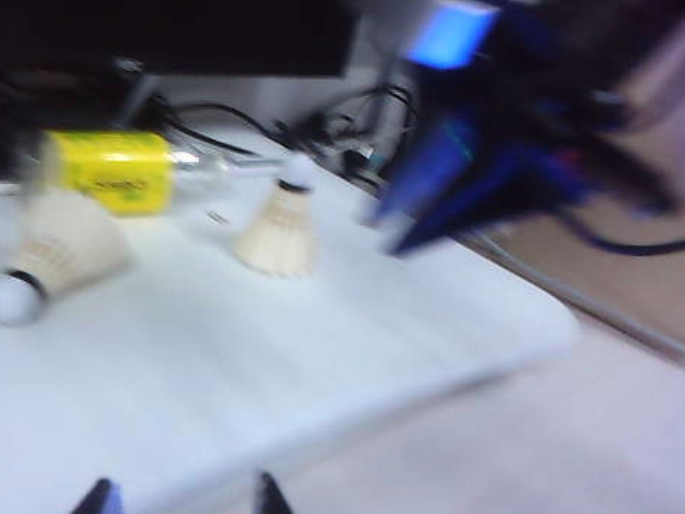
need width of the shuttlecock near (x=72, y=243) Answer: Roughly 5.2cm.
